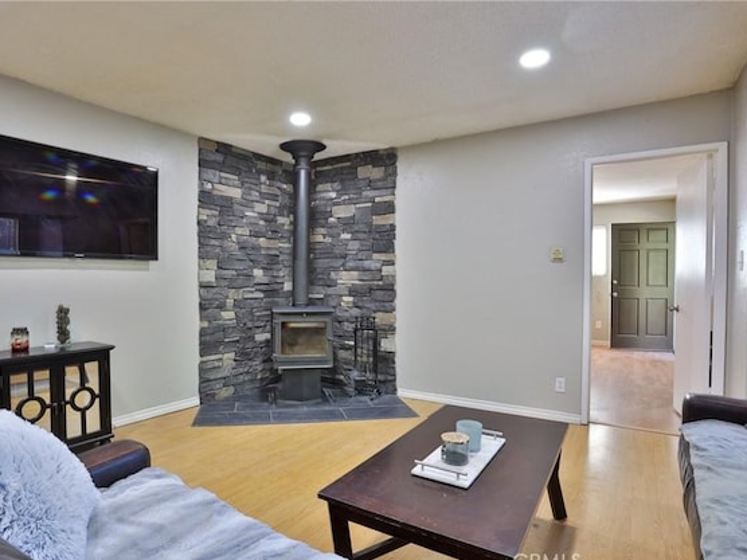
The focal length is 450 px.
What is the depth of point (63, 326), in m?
2.93
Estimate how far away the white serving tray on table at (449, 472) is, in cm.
161.6
